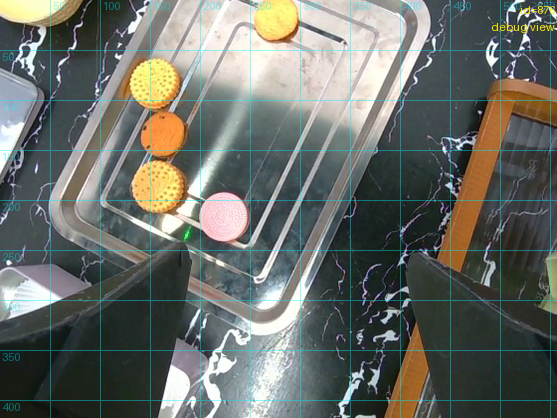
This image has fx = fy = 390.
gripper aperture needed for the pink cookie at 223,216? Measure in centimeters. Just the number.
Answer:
4.7
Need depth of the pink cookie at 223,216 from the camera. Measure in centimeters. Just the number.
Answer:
35.7
